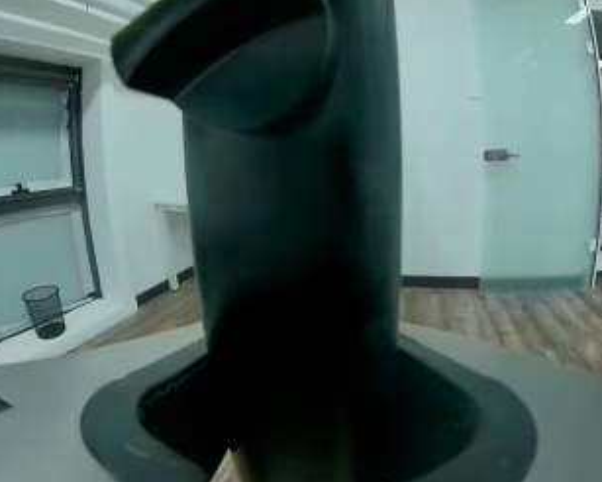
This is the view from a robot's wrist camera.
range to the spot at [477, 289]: 2.20 m
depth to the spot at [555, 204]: 1.78 m
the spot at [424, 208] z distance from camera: 2.16 m
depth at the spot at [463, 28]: 1.63 m
